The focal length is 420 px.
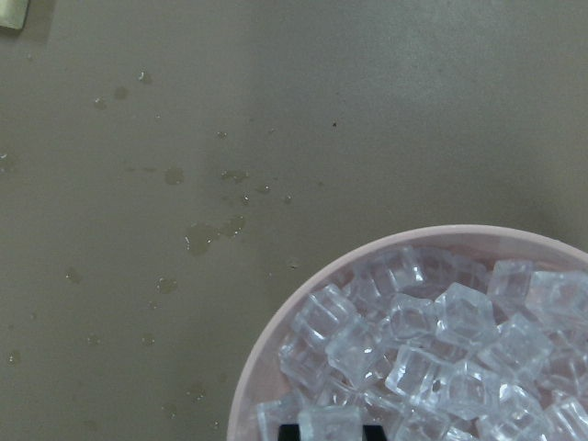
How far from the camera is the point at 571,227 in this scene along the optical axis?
0.261 metres

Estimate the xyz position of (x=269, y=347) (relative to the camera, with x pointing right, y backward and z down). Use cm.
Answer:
(-1.2, -19.4, 5.9)

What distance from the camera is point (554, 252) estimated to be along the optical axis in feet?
0.562

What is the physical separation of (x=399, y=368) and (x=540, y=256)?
8.5 cm

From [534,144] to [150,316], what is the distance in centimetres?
27.3

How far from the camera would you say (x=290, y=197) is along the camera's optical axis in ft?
0.917

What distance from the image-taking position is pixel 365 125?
10.80 inches

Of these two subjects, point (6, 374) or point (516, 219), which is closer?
point (516, 219)

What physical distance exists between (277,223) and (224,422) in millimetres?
137

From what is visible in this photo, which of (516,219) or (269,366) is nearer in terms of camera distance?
(269,366)

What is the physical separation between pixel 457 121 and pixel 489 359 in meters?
0.144

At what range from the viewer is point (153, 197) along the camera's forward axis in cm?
29.0

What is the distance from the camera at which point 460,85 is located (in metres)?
0.268

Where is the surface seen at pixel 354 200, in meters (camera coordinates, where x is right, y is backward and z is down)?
(0.038, -0.275, -0.012)

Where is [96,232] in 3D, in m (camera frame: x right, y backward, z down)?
(-0.137, -0.294, 0.010)

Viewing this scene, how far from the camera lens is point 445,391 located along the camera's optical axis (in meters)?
0.209

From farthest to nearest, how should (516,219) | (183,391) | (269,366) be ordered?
1. (183,391)
2. (516,219)
3. (269,366)

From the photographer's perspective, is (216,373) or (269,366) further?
(216,373)

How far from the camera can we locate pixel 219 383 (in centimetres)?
28.3

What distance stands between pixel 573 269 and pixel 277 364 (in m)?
0.140

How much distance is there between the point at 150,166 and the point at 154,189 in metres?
0.016

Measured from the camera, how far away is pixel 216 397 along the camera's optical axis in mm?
284

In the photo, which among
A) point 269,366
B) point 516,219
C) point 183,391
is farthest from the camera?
point 183,391
